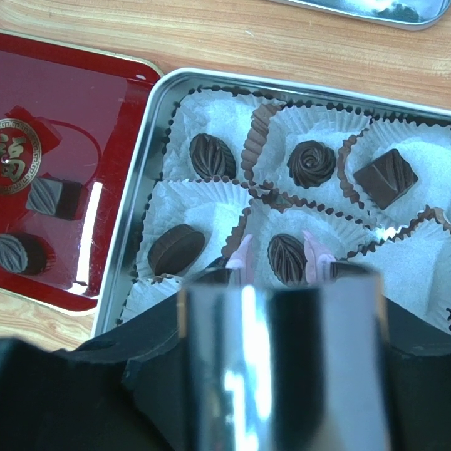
1. If motion from the dark oval chocolate at column 210, row 154's position to the round chocolate at column 312, row 158's position continued one more equal step, would it end up to the right or left of the round chocolate at column 312, row 158?
right
2. Between the round chocolate at column 312, row 158 and the dark oval chocolate at column 210, row 154, which has the larger pixel column number, counting from the image's left edge: the dark oval chocolate at column 210, row 154 or the round chocolate at column 312, row 158?
the round chocolate
